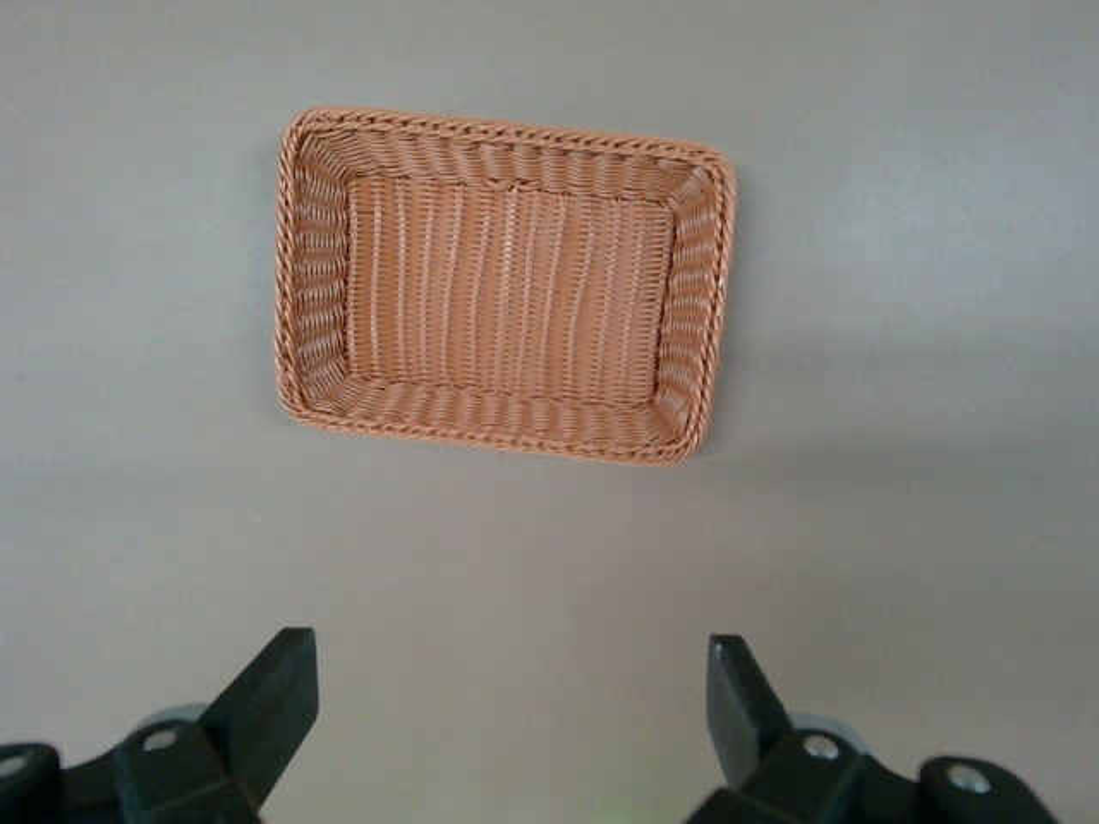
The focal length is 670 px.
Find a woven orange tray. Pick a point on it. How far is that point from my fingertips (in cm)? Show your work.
Where the fingertips would meet: at (513, 670), depth ~ 16.4 cm
Woven orange tray: at (498, 284), depth ~ 56.7 cm
Ahead = object depth - fingertip depth = 56.7 - 16.4 = 40.3 cm
Right of the fingertips ~ -3.7 cm
Down from the fingertips ~ -17.7 cm
Distance = sqrt(ahead**2 + right**2 + down**2) = sqrt(40.3**2 + (-3.7)**2 + (-17.7)**2) = 44.2 cm
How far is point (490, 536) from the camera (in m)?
0.614
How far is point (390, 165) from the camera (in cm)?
53.6
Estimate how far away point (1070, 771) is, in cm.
64.2
